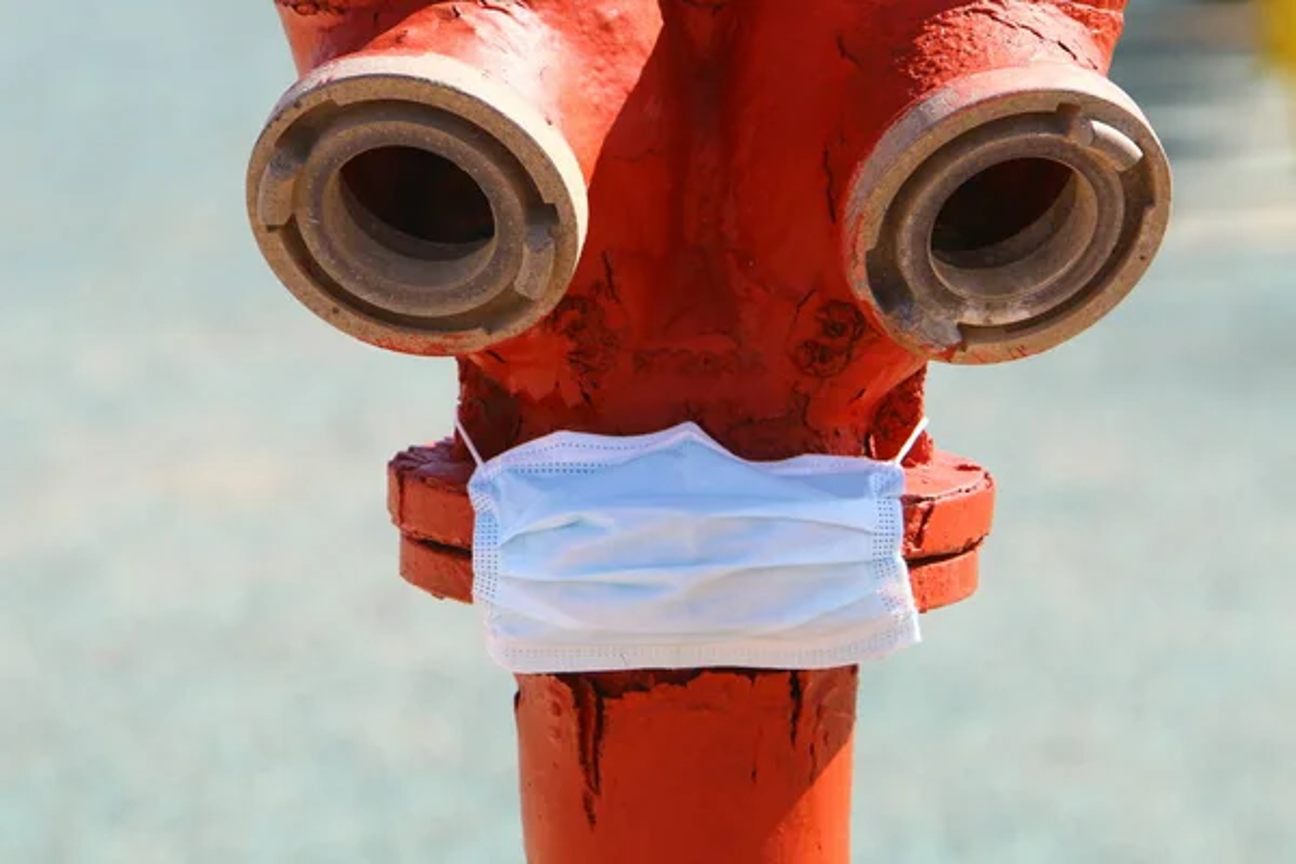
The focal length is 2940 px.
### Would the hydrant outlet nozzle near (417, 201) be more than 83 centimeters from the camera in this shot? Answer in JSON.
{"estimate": true}

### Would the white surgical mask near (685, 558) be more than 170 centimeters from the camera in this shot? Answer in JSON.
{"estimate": false}

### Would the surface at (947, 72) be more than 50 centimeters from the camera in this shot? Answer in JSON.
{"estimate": true}

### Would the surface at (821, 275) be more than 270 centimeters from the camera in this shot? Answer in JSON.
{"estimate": false}

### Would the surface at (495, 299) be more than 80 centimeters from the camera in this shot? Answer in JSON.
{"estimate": true}

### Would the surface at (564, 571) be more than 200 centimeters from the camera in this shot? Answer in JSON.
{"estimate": false}

